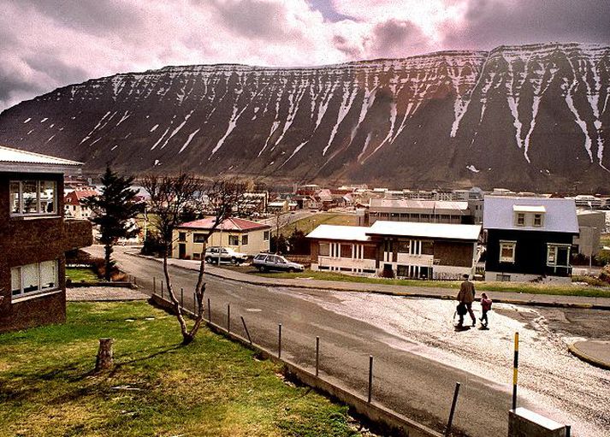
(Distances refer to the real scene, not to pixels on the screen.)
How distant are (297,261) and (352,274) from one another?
12174 millimetres

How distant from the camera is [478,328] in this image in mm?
19969

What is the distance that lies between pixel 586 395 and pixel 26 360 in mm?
16268

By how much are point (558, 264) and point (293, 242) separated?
31866mm

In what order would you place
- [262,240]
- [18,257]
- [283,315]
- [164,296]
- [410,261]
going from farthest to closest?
1. [262,240]
2. [410,261]
3. [164,296]
4. [283,315]
5. [18,257]

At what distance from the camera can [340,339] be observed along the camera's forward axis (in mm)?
18188

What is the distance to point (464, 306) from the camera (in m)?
20.7

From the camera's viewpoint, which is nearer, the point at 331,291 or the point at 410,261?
the point at 331,291

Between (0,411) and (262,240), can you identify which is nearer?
(0,411)

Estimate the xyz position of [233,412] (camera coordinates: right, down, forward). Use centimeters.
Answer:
(-170, 458, 1145)

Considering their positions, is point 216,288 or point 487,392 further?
point 216,288

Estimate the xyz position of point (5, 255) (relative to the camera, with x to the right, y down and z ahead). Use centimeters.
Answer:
(-1113, 137, 1805)

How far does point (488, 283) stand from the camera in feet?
102

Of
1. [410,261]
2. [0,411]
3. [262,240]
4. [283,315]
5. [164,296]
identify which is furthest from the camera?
[262,240]

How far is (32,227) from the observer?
62.5 feet

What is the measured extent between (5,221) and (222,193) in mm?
8071

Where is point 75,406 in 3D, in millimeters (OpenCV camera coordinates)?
(-5538, 4546, 11727)

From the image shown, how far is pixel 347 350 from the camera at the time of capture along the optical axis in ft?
55.0

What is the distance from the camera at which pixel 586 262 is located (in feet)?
188

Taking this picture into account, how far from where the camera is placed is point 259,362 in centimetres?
1514

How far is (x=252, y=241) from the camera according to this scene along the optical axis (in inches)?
2250

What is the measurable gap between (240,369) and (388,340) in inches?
247

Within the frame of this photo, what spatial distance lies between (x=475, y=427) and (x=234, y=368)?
700 cm
